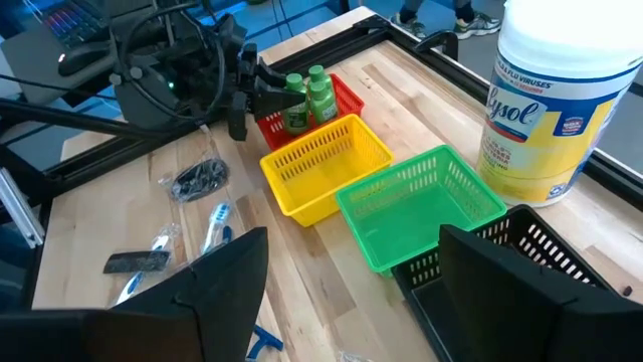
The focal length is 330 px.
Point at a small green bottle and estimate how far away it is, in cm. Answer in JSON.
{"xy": [323, 101], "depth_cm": 47.2}
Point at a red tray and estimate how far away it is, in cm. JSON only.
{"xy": [349, 101], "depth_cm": 52.1}
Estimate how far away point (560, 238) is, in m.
0.30
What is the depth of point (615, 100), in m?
0.26
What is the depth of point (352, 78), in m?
0.62
